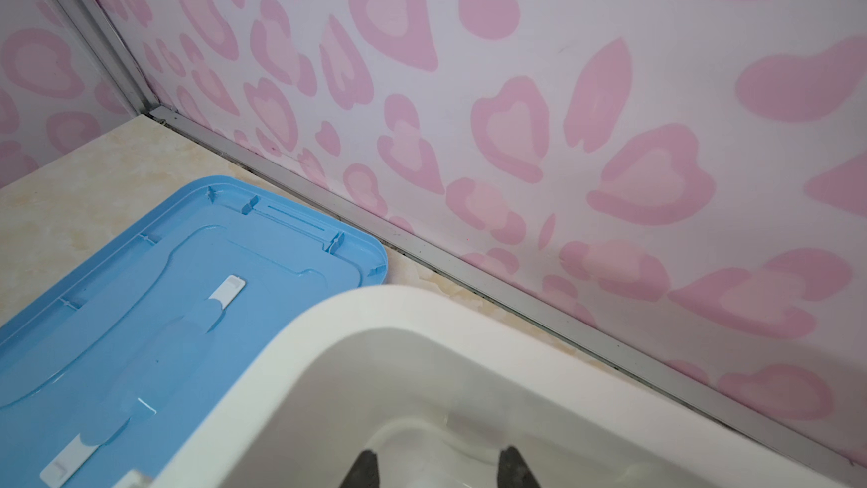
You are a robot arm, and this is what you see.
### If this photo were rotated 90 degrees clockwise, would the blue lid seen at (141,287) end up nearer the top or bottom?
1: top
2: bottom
1

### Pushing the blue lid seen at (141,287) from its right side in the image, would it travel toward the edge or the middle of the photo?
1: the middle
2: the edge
2

